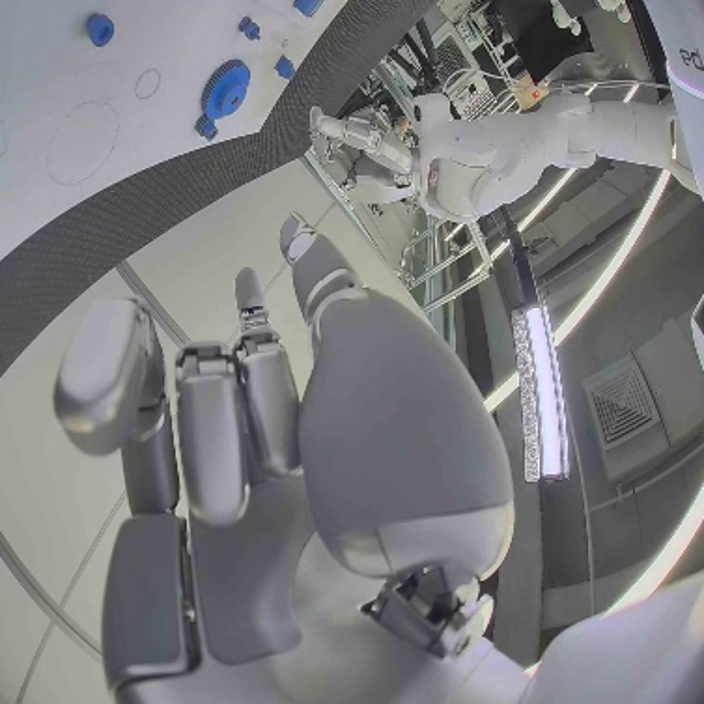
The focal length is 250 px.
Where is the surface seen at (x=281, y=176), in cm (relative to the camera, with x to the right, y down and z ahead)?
(-36.8, -75.6, 118.6)

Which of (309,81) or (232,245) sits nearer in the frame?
(309,81)

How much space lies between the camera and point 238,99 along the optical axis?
0.667 ft

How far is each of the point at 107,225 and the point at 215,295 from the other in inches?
29.04

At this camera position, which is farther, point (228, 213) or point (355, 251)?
point (355, 251)

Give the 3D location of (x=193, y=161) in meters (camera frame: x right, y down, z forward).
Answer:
(-0.210, -0.205, 0.255)

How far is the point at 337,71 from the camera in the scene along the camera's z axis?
0.380 m

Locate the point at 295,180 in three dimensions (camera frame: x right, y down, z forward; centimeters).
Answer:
(-30.3, -77.8, 126.8)

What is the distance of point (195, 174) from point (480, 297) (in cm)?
333.3

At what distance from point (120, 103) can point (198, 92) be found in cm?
9.3

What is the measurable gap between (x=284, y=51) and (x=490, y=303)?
319.5cm

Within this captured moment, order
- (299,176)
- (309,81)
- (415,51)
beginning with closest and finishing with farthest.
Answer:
(309,81), (415,51), (299,176)

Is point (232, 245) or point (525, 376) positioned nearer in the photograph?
point (525, 376)

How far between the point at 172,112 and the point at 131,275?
0.716 metres

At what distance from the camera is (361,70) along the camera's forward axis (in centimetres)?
46.0

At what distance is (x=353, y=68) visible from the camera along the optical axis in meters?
0.421

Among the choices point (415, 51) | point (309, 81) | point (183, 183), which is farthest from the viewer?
point (415, 51)

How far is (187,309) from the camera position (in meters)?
0.772

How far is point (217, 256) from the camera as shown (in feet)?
2.933

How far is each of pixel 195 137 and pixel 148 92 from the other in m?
0.113

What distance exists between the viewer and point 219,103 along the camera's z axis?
0.187 m

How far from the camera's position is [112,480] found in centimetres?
72.3

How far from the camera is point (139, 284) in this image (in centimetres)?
62.7
